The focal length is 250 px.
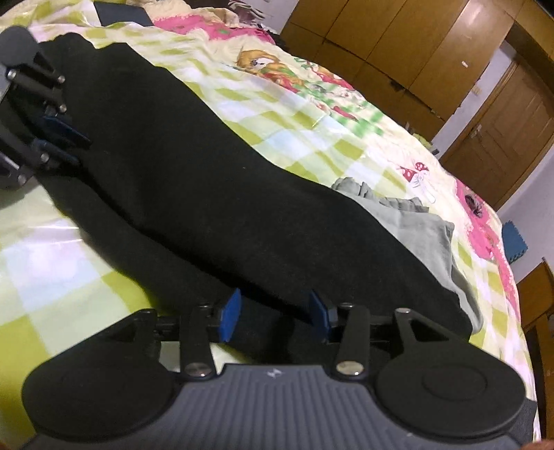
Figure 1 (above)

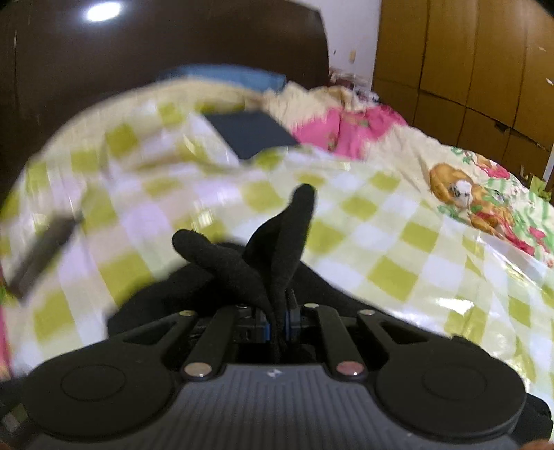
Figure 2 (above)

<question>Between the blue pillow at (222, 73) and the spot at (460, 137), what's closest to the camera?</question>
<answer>The blue pillow at (222, 73).</answer>
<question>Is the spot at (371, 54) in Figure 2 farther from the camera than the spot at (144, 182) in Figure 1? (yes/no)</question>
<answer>Yes.</answer>
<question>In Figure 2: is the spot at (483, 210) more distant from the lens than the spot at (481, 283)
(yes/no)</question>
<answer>Yes.</answer>
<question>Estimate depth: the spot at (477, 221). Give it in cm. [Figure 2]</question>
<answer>About 41.4 cm.</answer>
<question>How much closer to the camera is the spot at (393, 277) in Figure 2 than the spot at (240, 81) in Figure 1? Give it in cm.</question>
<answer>24.9 cm.</answer>
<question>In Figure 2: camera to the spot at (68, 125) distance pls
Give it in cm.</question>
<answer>About 39.0 cm.</answer>
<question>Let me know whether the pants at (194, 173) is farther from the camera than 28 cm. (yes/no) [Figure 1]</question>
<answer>No.</answer>
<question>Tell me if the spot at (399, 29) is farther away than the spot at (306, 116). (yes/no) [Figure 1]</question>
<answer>Yes.</answer>
